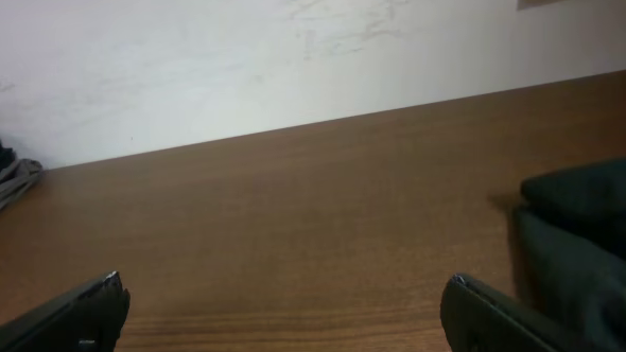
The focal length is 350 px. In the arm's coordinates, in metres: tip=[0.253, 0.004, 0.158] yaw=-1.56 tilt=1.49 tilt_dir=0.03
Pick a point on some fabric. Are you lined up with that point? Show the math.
Fabric: pixel (570, 221)
Spot straight below the gripper: below the picture
Error right in the picture ≈ 0.209 m
Error up in the picture ≈ 0.156 m
Picture right, in the arm's axes = (cos(yaw), sin(yaw)) = (cos(-1.56), sin(-1.56)) = (0.011, -1.000)
Picture up, in the arm's axes = (-sin(yaw), cos(yaw)) = (1.000, 0.011)
Move = error right × picture right + error up × picture up = 0.209 × (0.011, -1.000) + 0.156 × (1.000, 0.011) = (0.158, -0.207) m
Goal = tip + move = (0.253, 0.004) + (0.158, -0.207) = (0.411, -0.203) m
Distance to move = √(0.158² + (-0.207)²) = 0.260 m
Lined up (within 0.02 m)? 0.260 ≥ 0.02, so no
